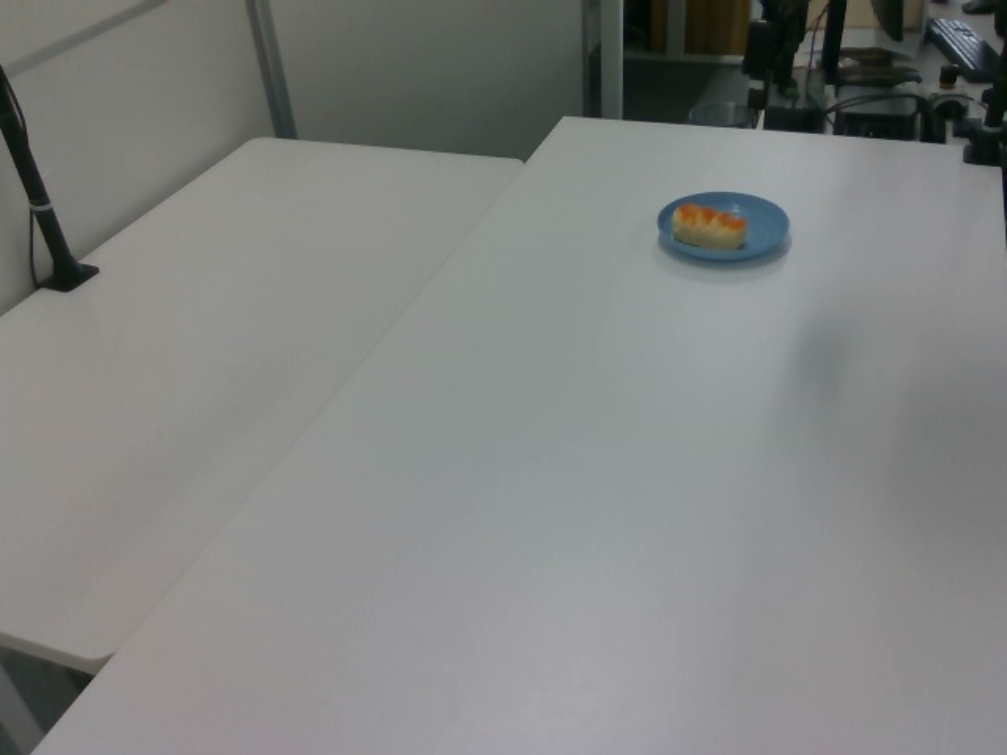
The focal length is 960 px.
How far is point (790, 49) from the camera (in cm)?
115.7
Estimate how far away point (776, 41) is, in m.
1.09
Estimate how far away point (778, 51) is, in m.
1.08
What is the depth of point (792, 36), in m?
1.14
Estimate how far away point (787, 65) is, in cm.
116.8
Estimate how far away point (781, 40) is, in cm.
108.2
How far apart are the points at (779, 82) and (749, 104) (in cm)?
9.8
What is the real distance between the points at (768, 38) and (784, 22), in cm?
5.2
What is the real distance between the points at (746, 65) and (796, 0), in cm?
8.4
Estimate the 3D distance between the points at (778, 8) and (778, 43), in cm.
4.2
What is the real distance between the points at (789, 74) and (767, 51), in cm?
13.0
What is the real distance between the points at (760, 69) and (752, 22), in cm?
5.1
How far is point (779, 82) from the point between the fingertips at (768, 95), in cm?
4.4
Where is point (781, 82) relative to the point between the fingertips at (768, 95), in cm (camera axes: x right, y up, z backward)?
2.3, 2.4, -2.9
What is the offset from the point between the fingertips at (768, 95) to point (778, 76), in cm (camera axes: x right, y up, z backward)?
1.9, 3.1, -2.7
